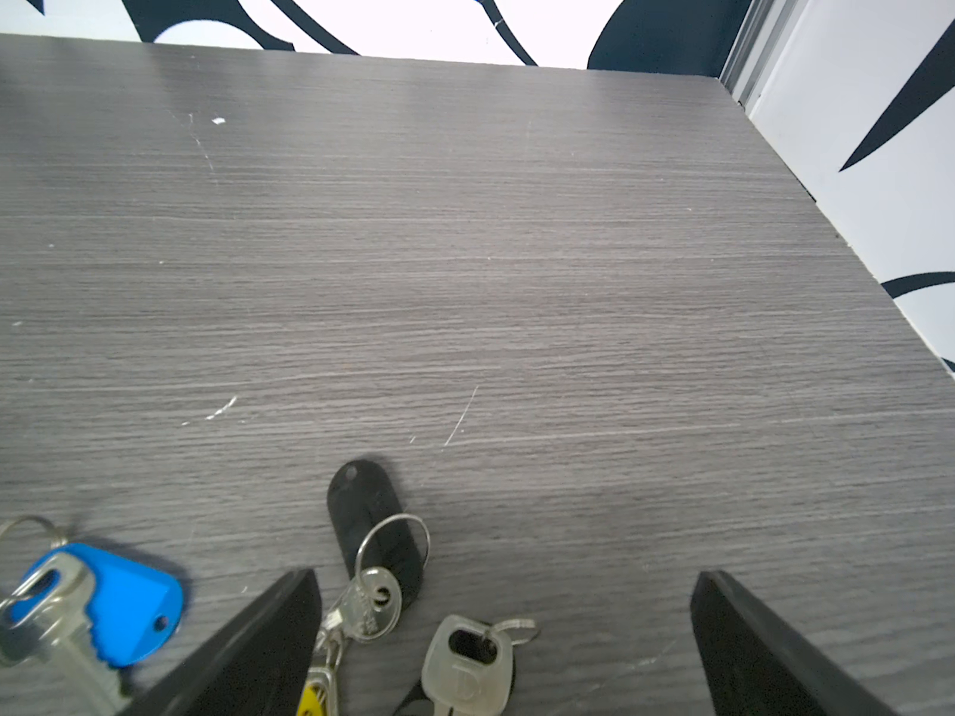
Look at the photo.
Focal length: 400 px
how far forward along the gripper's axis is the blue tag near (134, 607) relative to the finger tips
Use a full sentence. The axial distance from the jaws to the blue tag near (134, 607) is 1.2 centimetres.
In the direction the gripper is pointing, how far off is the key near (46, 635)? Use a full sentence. Projected onto the approach axis, the distance from the fingertips to the key near (46, 635) comes to 0.7 centimetres.
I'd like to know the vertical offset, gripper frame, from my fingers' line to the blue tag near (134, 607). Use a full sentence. In the gripper frame, the vertical correction needed to align with the blue tag near (134, 607) is 2.7 centimetres down.
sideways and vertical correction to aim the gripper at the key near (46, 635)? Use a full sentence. In the plane perpendicular to the gripper's axis, the tool must move to align with the key near (46, 635) by 13.8 centimetres to the left and 3.1 centimetres down.
